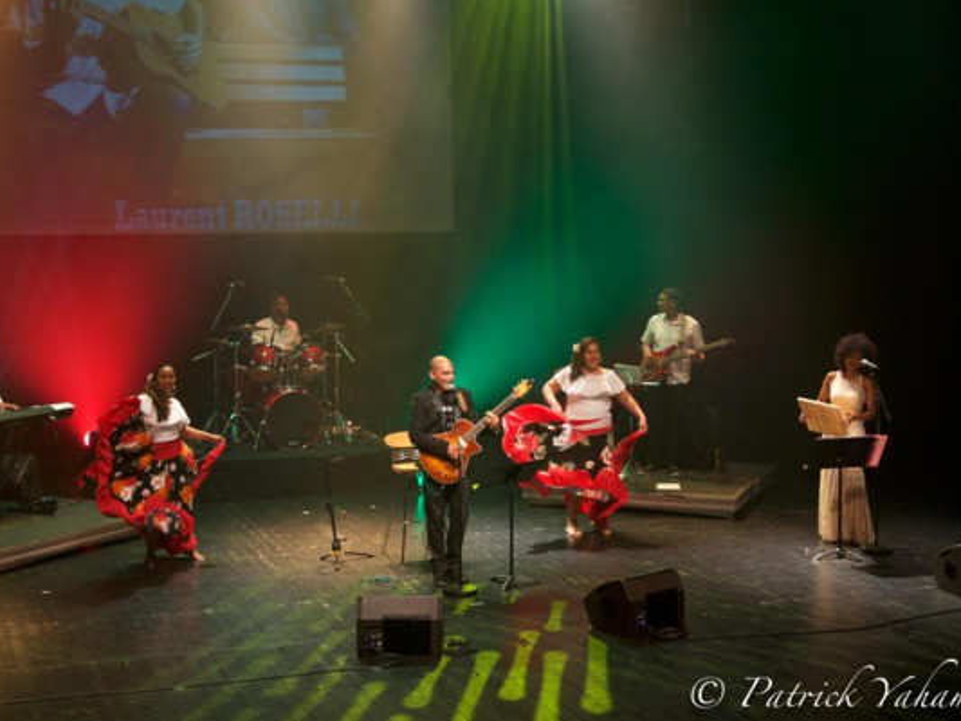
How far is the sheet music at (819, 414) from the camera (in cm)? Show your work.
Opposite edges: (799, 414), (848, 425)
Actual size ≈ 36.1 cm
Apparent size = √((848 - 799)² + (425 - 414)²) = 50 px
Focal length ≈ 1210 px
Depth = focal length × actual size / apparent size = 1210 × 36.1 / 50 = 873.6 cm
